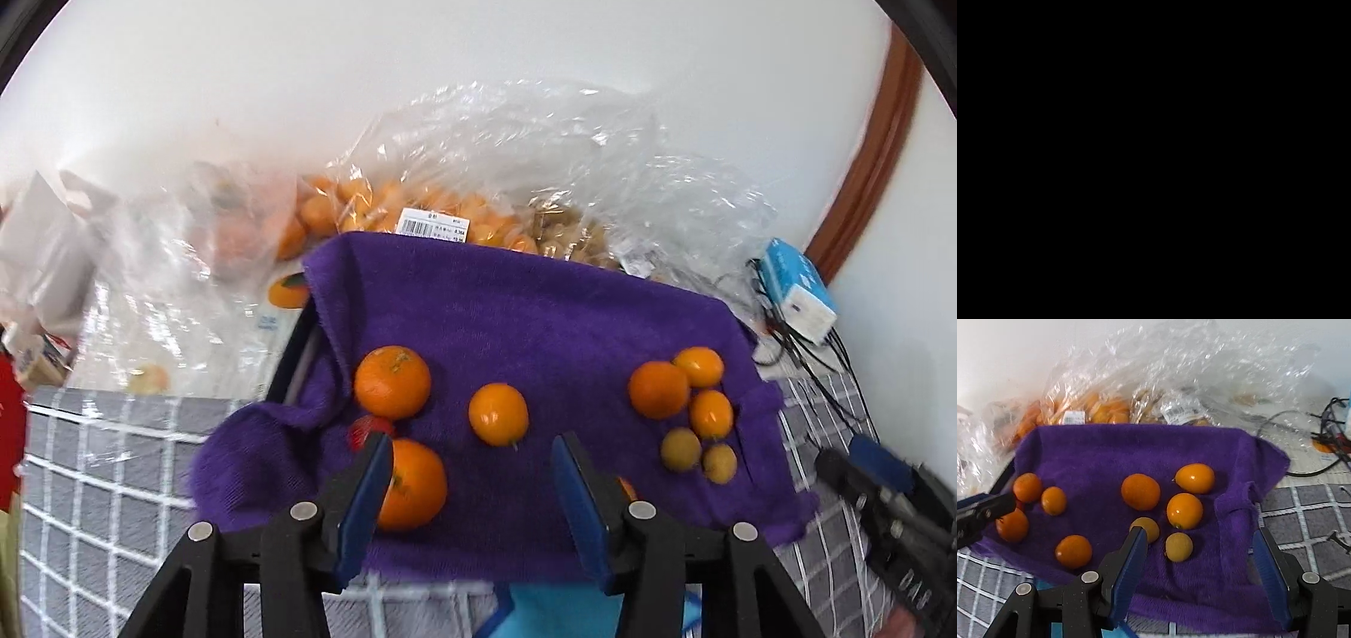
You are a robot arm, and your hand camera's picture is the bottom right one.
the purple towel at 1127,449 to the grey checked blanket at 1348,517 dist ... 28.0 cm
camera range to the purple towel at 1127,449 ... 31.0 cm
the spot at 1183,544 ↔ the spot at 1130,387 distance ... 27.0 cm
d(the spot at 1257,513, the spot at 1008,443) ... 38.7 cm
